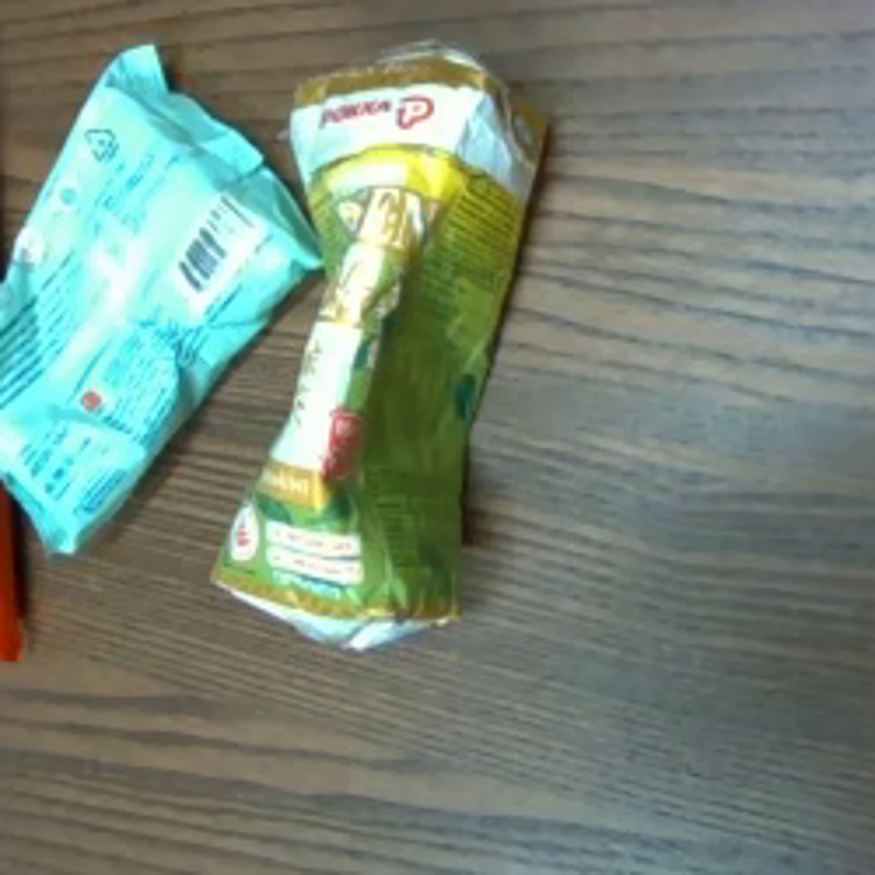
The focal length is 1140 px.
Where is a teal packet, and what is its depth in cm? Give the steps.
Position in the image: (166, 246)
Edge pixels: (22, 232), (211, 388)
Span in pixels = √((211 - 22)² + (388 - 232)²) = 245 px
Actual span ≈ 7.1 cm
Distance from the camera = focal length · actual span / span in pixels = 1140 · 7.1 / 245 = 33.0 cm
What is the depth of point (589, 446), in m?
0.29
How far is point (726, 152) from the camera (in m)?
0.27
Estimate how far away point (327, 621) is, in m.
0.26
